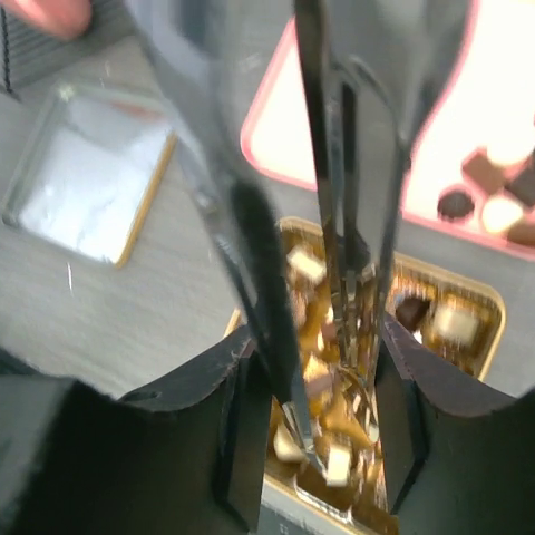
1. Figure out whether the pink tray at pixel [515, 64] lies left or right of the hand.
Right.
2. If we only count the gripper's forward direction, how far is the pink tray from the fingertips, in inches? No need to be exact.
Approx. 11 inches.
